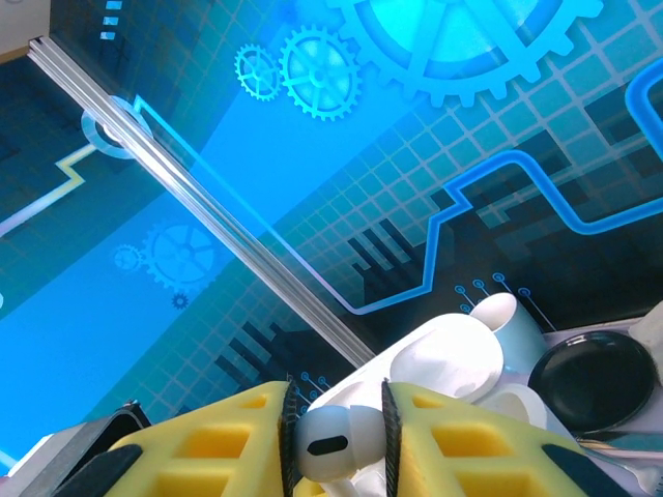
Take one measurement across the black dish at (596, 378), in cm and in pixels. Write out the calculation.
Actual size ~ 13.0 cm
Edge pixels: (562, 340), (631, 416)
Size in pixels = sqrt((631 - 562)**2 + (416 - 340)**2) = 103 px
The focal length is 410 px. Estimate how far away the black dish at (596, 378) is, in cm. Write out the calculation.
Distance = focal length * actual size / size in pixels = 410 * 13.0 / 103 = 51.7 cm
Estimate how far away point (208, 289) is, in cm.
80.4
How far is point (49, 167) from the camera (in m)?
0.709
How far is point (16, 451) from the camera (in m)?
0.570
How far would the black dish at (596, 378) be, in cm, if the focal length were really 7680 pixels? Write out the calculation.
Distance = focal length * actual size / size in pixels = 7680 * 13.0 / 103 = 969.3 cm
